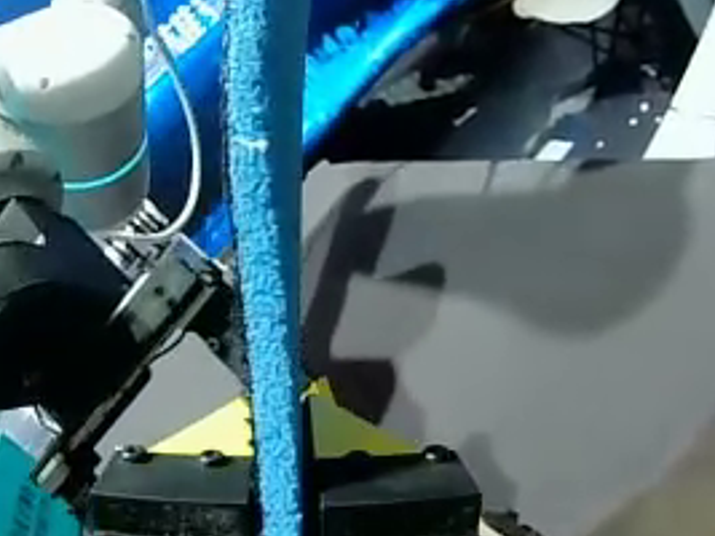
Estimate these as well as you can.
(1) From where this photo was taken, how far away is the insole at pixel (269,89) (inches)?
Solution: 2.5
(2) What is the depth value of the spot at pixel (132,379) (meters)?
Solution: 0.230
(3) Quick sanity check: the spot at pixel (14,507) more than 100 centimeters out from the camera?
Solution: no
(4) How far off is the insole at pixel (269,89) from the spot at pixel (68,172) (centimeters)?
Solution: 32.5
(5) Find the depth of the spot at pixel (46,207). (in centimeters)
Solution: 23.8
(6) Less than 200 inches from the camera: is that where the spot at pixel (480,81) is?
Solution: yes
